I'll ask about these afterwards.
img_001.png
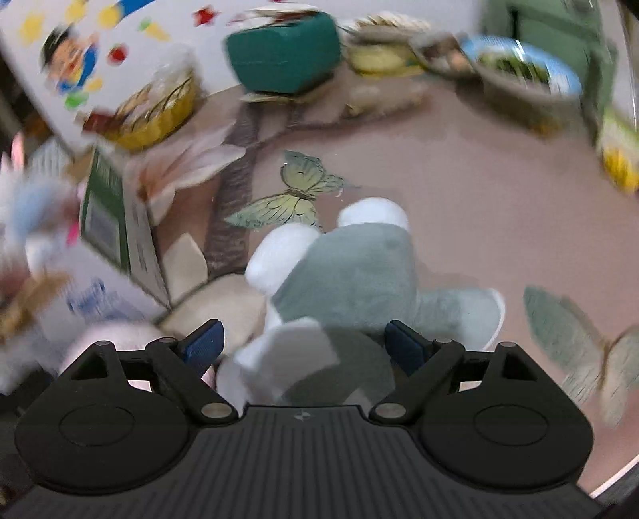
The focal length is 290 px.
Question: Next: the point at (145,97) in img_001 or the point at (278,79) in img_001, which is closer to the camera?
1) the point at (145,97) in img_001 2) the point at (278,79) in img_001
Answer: 2

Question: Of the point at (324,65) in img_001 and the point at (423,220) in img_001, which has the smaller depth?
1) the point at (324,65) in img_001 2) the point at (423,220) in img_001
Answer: 2

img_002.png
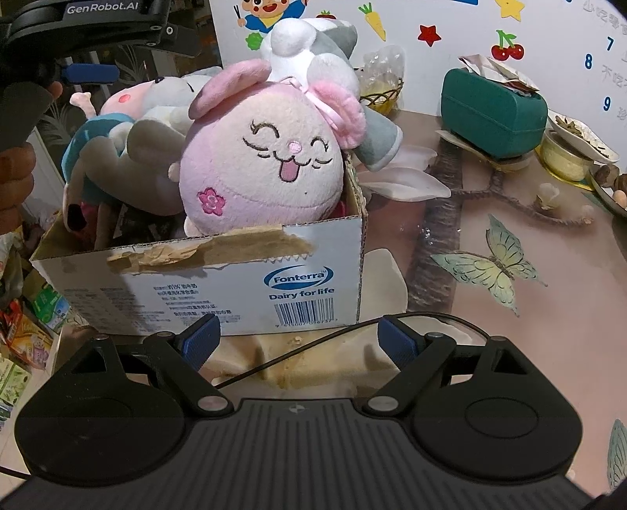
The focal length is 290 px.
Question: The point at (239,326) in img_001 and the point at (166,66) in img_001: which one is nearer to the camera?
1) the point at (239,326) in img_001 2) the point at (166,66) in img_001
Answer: 1

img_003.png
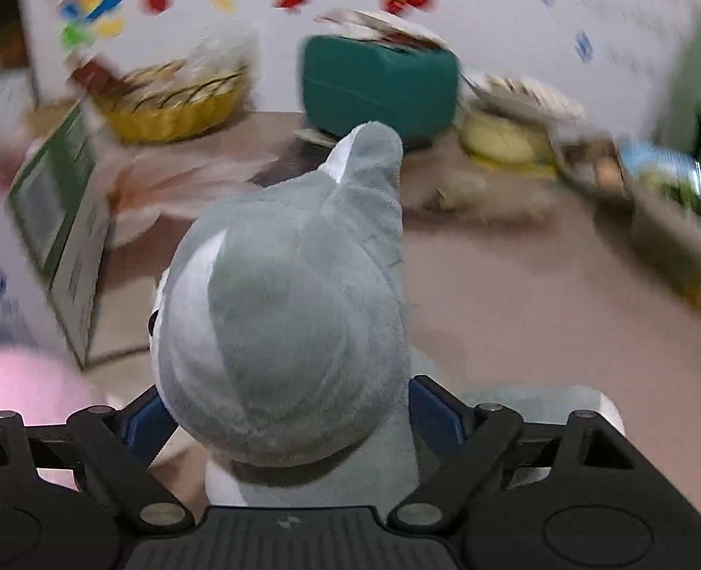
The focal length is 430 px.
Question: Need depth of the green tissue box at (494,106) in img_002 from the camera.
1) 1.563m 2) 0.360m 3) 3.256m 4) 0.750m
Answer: 2

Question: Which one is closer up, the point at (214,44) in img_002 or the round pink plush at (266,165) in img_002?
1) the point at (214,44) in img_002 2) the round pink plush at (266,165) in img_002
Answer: 2

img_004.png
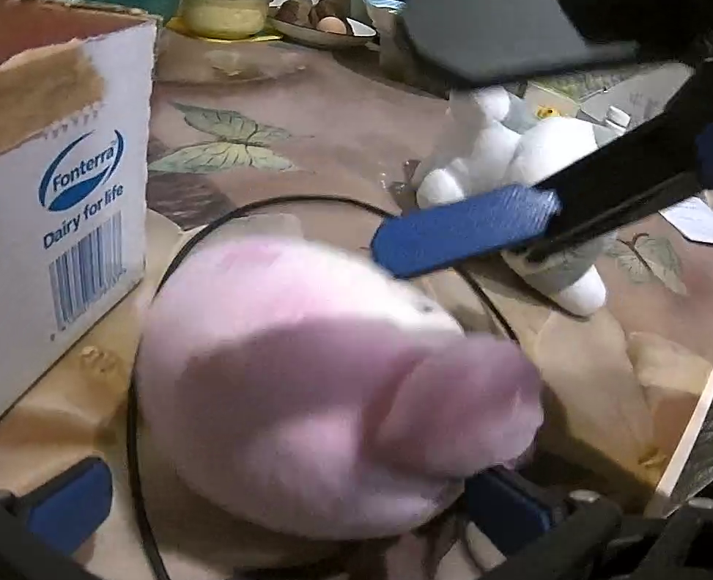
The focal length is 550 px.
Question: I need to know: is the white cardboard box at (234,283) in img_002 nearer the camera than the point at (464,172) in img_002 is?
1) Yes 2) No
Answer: 1

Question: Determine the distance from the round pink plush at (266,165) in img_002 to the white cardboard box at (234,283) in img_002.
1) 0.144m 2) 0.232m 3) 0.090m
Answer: 3

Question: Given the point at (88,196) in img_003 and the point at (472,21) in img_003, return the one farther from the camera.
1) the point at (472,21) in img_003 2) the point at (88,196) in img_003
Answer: 1

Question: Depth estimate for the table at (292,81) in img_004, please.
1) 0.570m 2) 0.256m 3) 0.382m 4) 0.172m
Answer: 1

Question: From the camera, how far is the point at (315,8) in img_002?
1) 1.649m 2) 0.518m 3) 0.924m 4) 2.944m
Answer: 2

